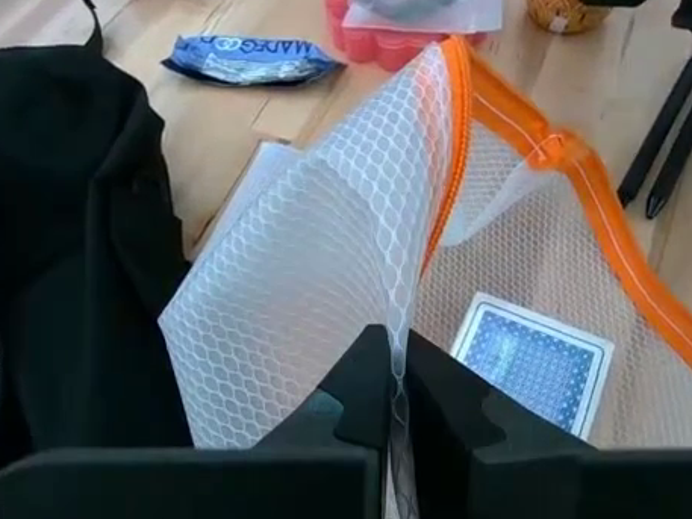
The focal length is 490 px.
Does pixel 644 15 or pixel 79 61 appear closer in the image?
pixel 79 61

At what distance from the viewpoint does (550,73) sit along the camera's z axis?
33.4 centimetres

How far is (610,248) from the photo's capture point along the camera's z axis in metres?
0.260

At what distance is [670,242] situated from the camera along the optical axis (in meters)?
0.261

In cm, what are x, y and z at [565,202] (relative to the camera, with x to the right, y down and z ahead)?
(12.6, -3.3, 28.1)

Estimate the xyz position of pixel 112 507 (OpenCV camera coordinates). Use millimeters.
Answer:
(-17, 18, 35)

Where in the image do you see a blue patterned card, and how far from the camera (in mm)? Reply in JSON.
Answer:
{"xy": [530, 362], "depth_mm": 236}

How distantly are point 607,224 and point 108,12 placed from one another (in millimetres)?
432

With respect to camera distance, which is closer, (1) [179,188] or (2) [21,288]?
(2) [21,288]

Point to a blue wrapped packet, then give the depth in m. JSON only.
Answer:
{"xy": [250, 55], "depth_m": 0.361}

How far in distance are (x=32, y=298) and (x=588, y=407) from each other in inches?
10.63

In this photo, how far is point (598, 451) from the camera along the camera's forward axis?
0.116 feet

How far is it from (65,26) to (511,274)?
42.3 centimetres

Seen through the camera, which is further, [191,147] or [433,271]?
[191,147]

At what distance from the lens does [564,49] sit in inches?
13.54

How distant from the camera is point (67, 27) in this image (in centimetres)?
42.1

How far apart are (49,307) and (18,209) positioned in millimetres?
69

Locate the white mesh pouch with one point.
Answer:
[374,274]

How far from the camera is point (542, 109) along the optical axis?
31.8cm

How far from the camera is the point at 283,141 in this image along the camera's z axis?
33.0 centimetres
